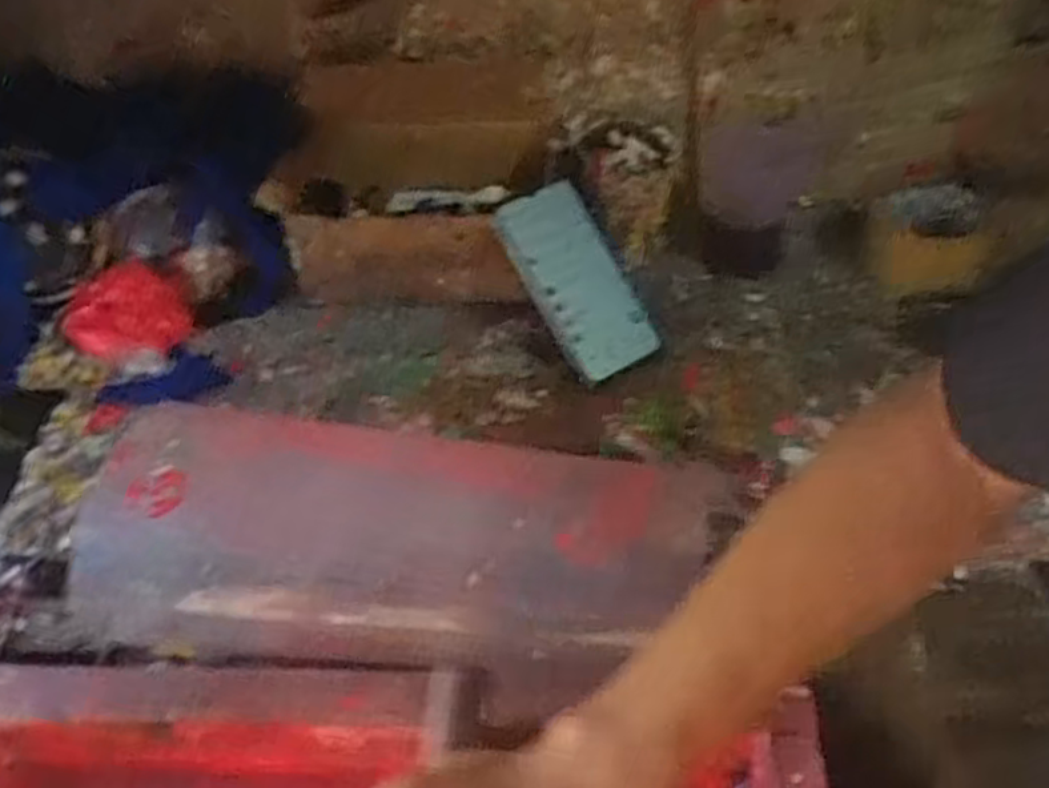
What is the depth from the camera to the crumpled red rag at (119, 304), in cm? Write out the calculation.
Edges: (60, 321), (194, 321)
Real size across the view ~ 10.7 cm
Apparent size = 194 - 60 = 134 px
Focal length ~ 940 px
Distance = focal length * real size / apparent size = 940 * 10.7 / 134 = 75.1 cm
